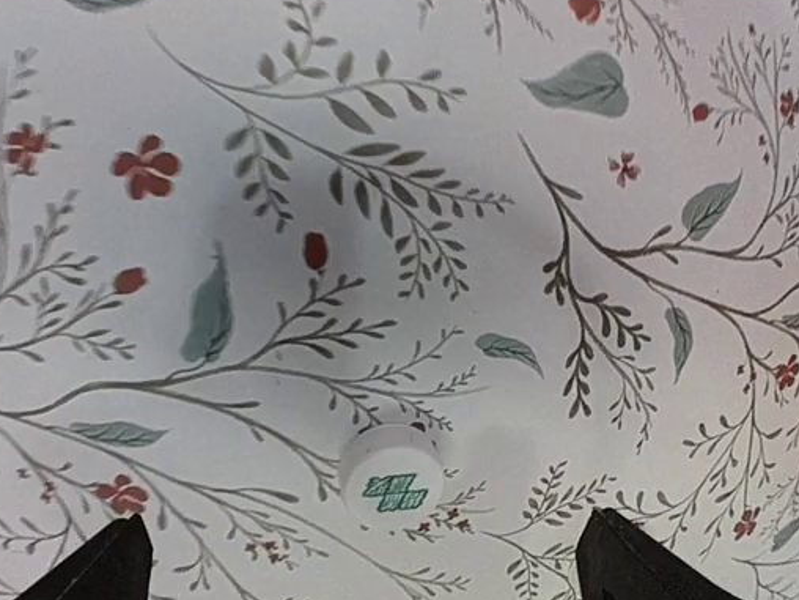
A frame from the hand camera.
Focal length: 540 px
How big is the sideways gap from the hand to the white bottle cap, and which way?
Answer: From here, 0.8 cm to the right.
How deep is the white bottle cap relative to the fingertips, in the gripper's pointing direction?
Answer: That'd be 4.0 cm.
